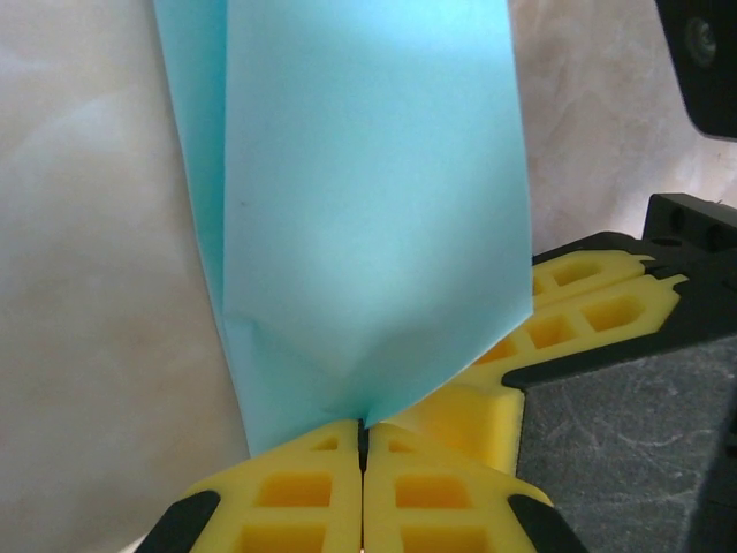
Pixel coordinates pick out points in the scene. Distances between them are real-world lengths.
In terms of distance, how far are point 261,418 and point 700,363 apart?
0.243 ft

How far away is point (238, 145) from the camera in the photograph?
0.226 ft

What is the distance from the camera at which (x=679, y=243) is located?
0.102 meters

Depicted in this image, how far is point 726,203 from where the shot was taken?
23.7cm

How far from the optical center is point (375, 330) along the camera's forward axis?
0.077 meters

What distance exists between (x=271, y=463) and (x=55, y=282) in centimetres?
4.3

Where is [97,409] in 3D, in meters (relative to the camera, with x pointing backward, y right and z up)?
(-0.076, -0.044, -0.022)

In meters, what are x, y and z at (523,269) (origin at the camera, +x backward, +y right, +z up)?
(-0.081, 0.029, 0.002)

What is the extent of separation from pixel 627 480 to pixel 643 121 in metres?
0.139

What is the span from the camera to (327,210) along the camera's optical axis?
0.071 m

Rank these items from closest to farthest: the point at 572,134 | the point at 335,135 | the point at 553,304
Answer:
the point at 335,135 → the point at 553,304 → the point at 572,134

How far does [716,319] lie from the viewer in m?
0.069

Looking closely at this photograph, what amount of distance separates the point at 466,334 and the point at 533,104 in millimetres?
78

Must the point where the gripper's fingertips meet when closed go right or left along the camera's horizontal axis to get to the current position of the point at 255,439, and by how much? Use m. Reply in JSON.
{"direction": "left", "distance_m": 0.022}

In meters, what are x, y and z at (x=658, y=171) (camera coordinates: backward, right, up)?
(-0.180, 0.120, 0.044)

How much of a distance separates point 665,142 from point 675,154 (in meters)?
0.013

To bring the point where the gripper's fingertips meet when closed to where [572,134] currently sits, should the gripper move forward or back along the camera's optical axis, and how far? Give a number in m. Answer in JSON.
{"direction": "forward", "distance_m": 0.045}

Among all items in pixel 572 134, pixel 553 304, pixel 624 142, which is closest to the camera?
pixel 553 304

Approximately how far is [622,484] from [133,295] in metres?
0.089

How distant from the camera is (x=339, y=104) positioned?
2.61 inches

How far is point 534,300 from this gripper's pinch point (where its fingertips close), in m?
0.047

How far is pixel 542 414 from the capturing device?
7.4cm

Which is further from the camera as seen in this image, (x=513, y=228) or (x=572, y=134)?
(x=572, y=134)

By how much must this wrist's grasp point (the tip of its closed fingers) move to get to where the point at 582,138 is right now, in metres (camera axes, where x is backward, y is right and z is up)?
(-0.049, 0.069, 0.079)

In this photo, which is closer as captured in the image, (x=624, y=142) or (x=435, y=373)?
(x=435, y=373)

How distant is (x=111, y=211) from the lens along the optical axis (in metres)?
0.070

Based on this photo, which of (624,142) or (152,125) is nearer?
(152,125)
